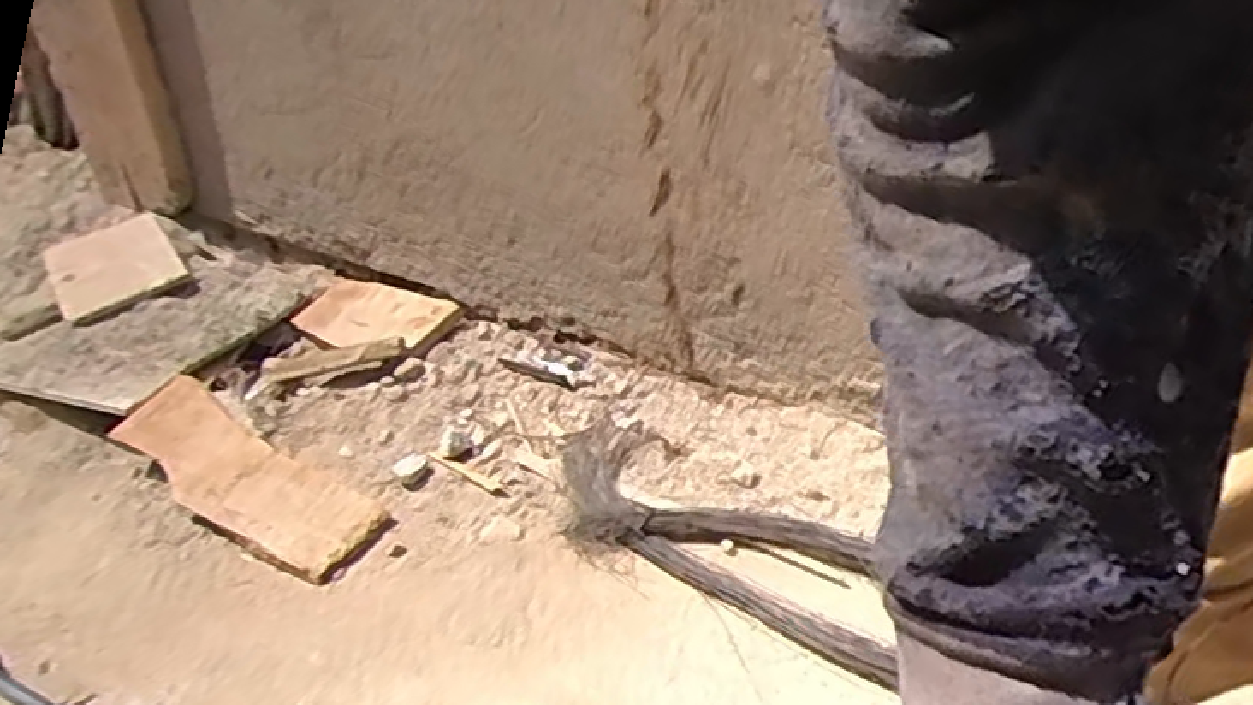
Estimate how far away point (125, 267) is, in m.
1.093
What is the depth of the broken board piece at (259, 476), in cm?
83.8
